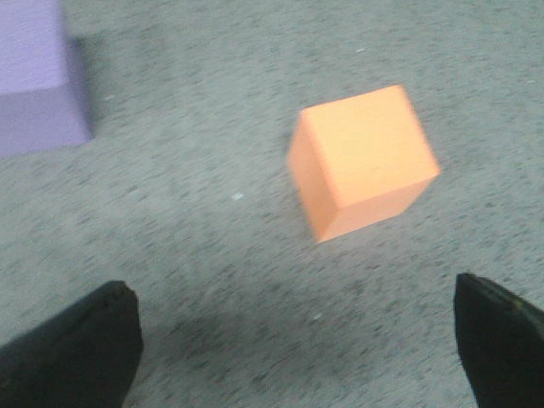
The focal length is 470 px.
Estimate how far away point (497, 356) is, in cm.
9.0
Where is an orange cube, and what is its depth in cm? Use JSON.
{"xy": [362, 161], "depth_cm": 24.6}
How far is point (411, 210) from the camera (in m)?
0.309
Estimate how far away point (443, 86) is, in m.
0.351
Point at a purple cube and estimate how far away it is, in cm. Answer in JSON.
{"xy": [38, 111], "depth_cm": 25.1}
